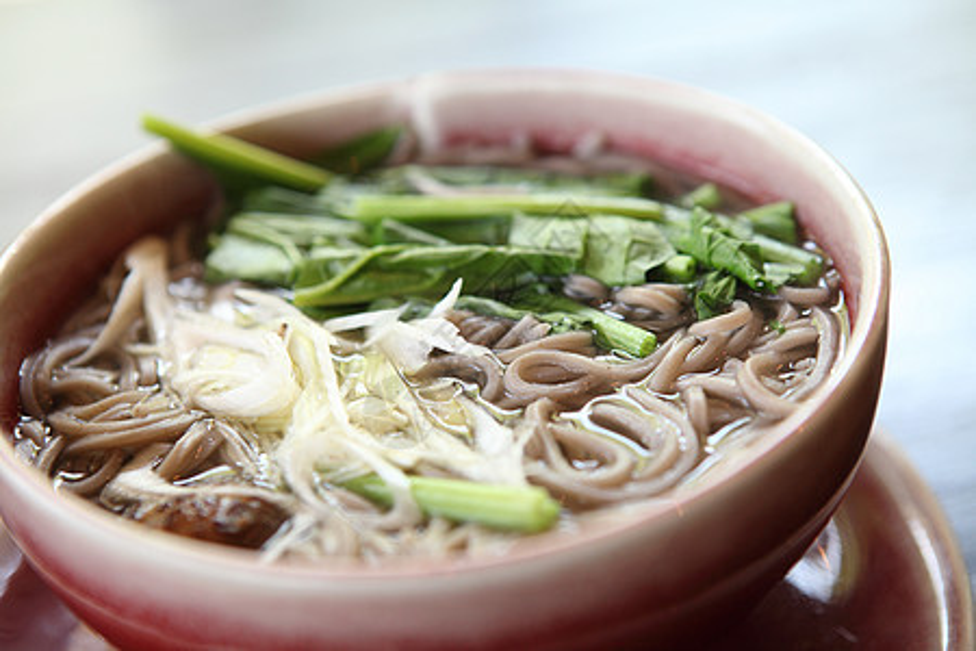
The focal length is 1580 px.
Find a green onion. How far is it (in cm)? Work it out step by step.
Pixel: (493, 207)
Endpoints: (337, 207), (658, 207)
Apparent span = 658 − 337 = 321 px
True span ≈ 6.7 cm
Distance from the camera = focal length × true span / apparent span = 1580 × 6.7 / 321 = 33.0 cm
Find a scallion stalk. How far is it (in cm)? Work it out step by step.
Pixel: (471, 502)
Endpoints: (343, 482), (558, 515)
Apparent span = √((558 − 343)² + (515 − 482)²) = 218 px
True span ≈ 3.4 cm
Distance from the camera = focal length × true span / apparent span = 1580 × 3.4 / 218 = 24.6 cm
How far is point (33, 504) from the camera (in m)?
0.245
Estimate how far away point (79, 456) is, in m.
0.286
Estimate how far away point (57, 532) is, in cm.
24.3
